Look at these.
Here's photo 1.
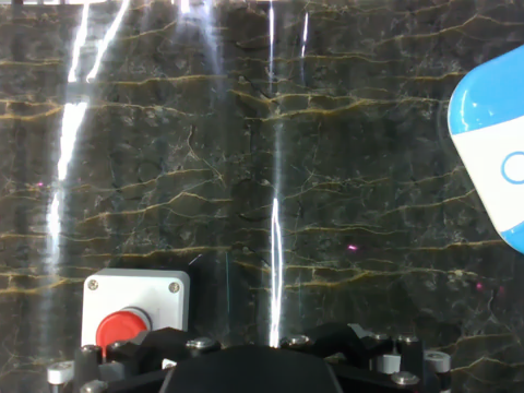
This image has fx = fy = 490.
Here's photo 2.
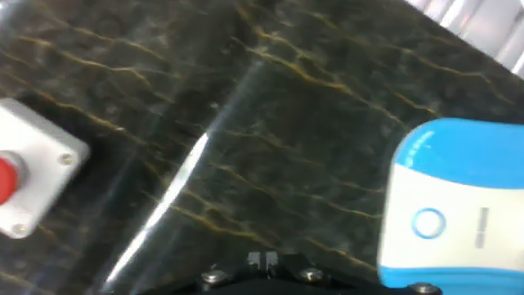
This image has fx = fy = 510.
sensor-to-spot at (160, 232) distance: 43.0 centimeters
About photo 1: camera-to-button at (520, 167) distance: 39.9 centimeters
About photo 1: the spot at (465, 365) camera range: 42.9 centimeters
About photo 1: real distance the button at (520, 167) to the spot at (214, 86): 25.9 centimeters
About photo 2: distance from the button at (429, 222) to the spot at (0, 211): 32.5 centimeters
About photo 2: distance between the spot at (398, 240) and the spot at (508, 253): 9.5 centimeters
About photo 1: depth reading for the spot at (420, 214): 42.7 centimeters
